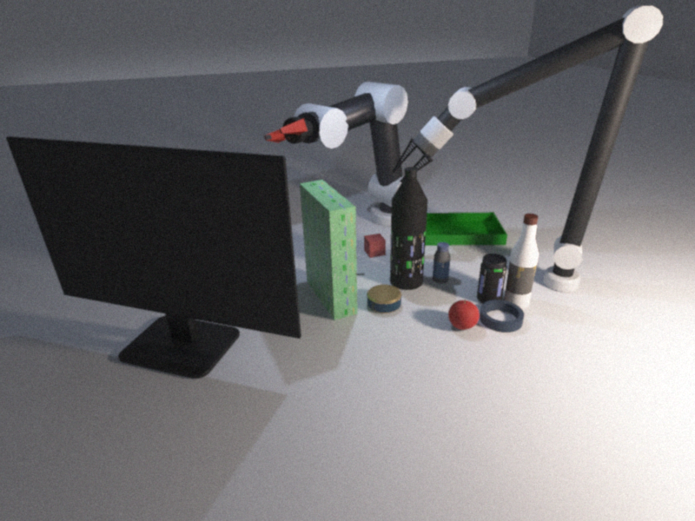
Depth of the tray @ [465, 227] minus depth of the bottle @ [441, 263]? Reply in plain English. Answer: About 325 millimeters further away.
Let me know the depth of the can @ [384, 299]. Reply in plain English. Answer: Roughly 1135 millimeters from the viewpoint.
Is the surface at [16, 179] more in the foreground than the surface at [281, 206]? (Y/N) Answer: N.
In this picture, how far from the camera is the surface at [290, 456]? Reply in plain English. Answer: Its depth is about 792 millimeters.
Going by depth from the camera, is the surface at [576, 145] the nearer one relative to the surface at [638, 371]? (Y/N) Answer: N.
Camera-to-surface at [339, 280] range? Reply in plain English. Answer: Approximately 1077 millimeters.
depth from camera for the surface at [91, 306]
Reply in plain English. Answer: 1200 millimeters from the camera.
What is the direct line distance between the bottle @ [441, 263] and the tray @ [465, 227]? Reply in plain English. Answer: About 373 millimeters apart.
